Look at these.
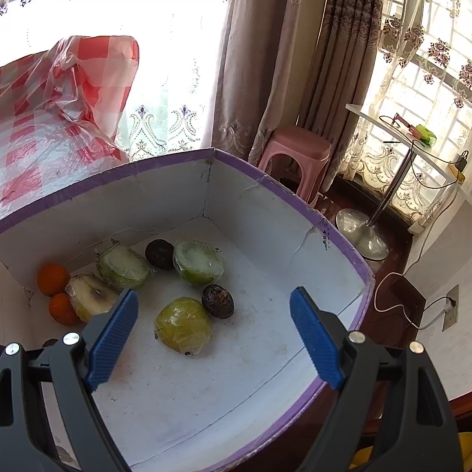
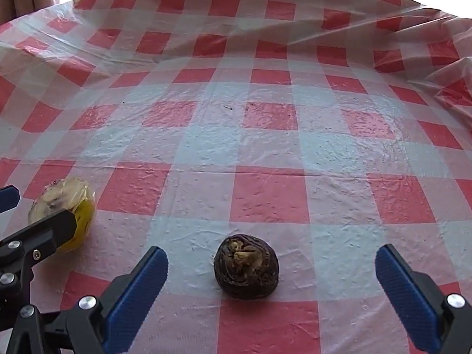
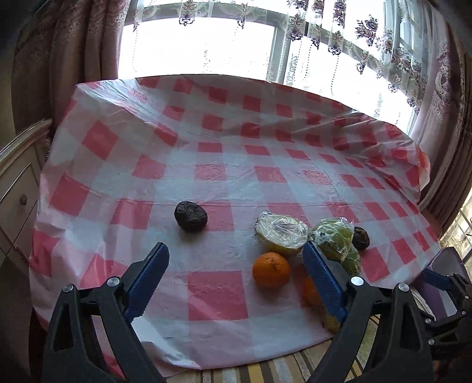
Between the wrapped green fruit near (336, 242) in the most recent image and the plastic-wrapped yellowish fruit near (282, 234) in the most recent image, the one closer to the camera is the wrapped green fruit.
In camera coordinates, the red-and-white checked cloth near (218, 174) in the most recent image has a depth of 32.6 cm.
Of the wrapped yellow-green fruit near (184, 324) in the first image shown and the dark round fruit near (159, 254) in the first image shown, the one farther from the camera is the dark round fruit.
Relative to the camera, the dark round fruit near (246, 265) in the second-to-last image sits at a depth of 13.1 cm.
